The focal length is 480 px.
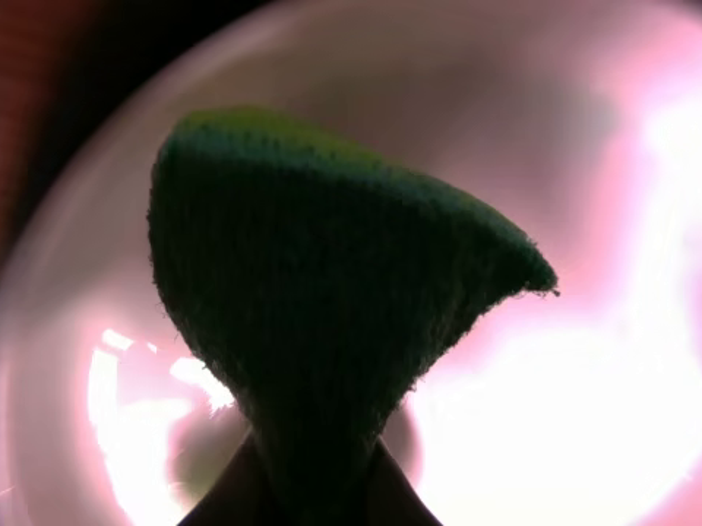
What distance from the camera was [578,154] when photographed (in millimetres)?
105

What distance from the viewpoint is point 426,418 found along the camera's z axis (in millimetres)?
120

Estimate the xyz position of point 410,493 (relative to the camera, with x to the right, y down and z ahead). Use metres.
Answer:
(0.009, 0.034, 0.071)

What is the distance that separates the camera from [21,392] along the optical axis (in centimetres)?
9.1

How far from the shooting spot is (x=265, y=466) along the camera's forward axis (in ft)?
0.25

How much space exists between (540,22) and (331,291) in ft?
0.22

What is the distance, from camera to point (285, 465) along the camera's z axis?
0.239 ft

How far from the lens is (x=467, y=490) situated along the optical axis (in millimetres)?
131

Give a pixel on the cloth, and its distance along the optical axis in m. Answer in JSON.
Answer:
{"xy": [309, 263], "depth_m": 0.072}

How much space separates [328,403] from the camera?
7.3 centimetres

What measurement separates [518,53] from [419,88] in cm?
2.1

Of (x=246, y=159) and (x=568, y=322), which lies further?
(x=568, y=322)

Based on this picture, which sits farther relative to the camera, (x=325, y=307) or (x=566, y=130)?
(x=566, y=130)

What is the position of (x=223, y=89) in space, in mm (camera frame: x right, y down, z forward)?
(-23, -31, 83)

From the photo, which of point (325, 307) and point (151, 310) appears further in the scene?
point (151, 310)

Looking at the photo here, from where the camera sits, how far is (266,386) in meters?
0.07

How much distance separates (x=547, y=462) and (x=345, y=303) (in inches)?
3.72

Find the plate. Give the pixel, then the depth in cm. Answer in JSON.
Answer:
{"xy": [601, 395], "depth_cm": 12.9}
